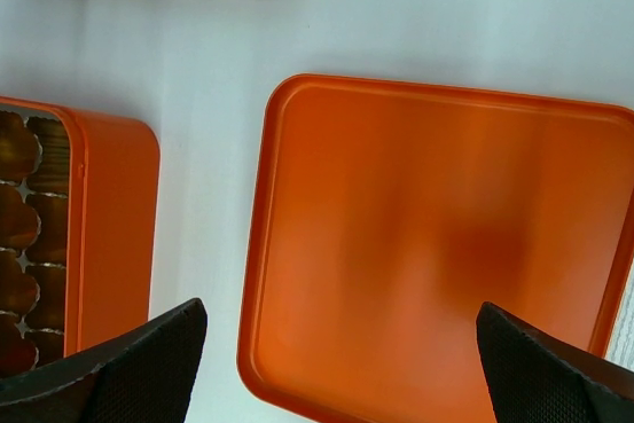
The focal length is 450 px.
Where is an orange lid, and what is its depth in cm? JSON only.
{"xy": [413, 204], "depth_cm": 22.7}
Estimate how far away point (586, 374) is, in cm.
8.8
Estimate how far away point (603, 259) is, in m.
0.200
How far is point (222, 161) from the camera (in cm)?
26.5
